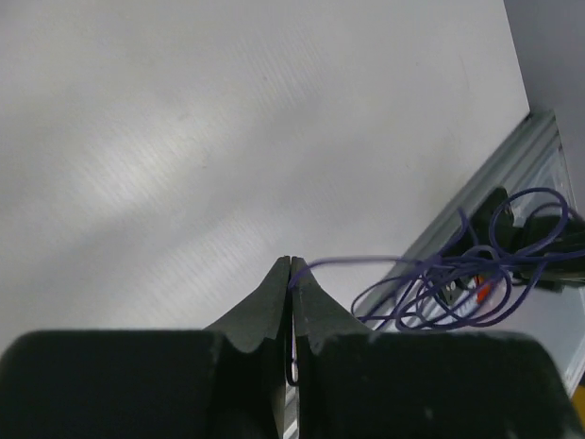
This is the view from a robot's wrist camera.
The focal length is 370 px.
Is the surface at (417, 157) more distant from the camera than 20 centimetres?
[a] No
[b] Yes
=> b
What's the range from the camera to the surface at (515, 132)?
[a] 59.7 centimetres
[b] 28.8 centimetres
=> a
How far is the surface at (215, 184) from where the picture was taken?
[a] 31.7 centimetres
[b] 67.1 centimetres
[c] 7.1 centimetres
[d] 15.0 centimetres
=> a
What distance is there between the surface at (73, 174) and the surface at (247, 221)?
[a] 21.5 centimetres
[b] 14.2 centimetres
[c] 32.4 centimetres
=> b
